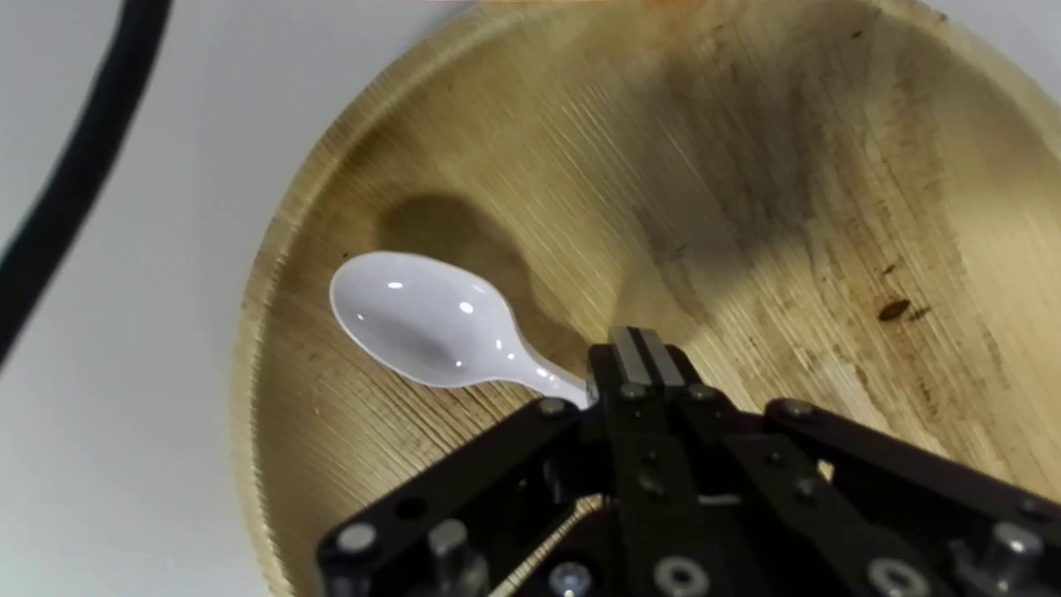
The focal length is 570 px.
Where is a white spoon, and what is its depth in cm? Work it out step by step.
Pixel: (421, 312)
Endpoints: (330, 289), (550, 362)
Span in the image = √((550 − 330)² + (362 − 289)²) = 232 px
True span ≈ 7.0 cm
Distance = focal length × true span / span in the image = 570 × 7.0 / 232 = 17.2 cm
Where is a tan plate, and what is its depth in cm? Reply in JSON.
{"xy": [727, 172], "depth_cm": 17.1}
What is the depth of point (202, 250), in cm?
18.6
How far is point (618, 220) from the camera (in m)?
0.175
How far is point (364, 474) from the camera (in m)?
0.188
